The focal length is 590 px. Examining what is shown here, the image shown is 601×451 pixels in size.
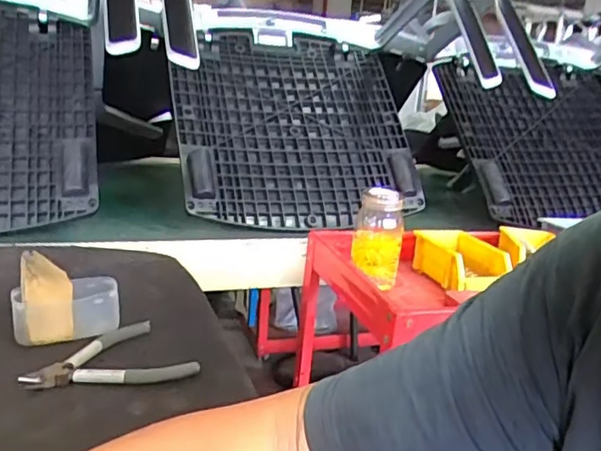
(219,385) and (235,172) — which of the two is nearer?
(219,385)

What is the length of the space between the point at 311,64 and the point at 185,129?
0.41m

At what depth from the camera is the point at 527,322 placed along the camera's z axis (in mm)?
272

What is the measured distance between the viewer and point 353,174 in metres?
1.29

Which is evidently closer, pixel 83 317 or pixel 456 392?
pixel 456 392

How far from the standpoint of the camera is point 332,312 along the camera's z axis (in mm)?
2447

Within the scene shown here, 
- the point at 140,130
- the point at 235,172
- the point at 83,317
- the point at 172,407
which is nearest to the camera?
the point at 172,407

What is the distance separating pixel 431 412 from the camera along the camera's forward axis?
0.29 metres

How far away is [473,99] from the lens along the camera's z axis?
1.49 metres

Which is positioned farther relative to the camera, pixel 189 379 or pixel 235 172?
pixel 235 172

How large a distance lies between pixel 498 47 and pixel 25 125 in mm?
1182

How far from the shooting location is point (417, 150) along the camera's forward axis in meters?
2.27

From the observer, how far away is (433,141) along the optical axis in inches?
81.08

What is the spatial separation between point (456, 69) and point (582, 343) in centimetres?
140.3

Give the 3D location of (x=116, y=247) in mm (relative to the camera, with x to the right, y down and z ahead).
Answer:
(-291, 35, 936)

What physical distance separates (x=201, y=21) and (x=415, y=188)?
0.61 metres

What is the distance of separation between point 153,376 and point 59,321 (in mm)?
123

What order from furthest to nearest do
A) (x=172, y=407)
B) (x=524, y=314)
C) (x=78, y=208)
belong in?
1. (x=78, y=208)
2. (x=172, y=407)
3. (x=524, y=314)

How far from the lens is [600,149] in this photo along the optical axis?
1.55 m

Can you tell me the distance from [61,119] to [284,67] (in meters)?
0.57

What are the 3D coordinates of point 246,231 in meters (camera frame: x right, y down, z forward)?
(-0.104, 0.010, 1.131)

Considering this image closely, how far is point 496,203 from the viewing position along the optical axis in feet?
4.22

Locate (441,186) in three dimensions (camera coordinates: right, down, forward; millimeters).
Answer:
(444, -122, 1885)
